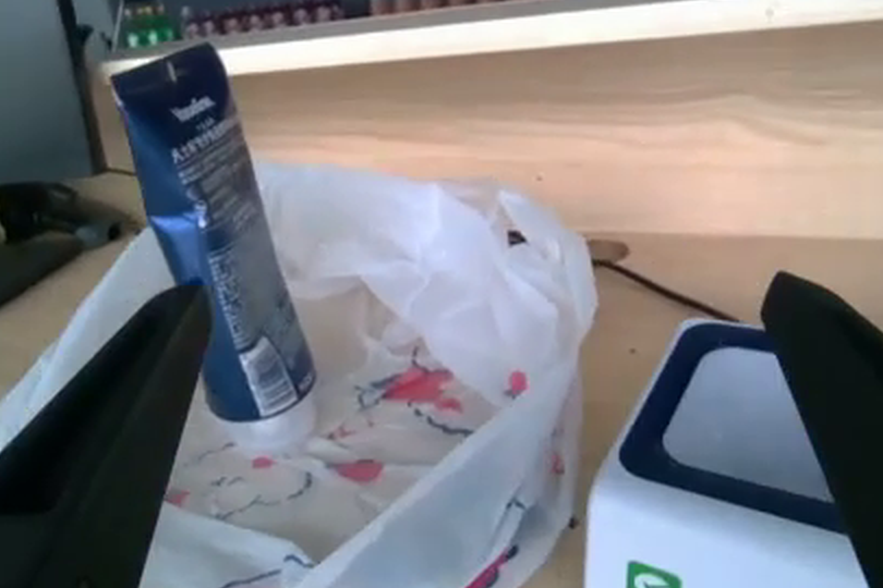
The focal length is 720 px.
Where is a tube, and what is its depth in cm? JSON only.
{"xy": [216, 242], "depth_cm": 30.6}
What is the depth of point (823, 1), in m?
0.351
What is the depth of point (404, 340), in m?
0.428
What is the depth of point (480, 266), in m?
0.411
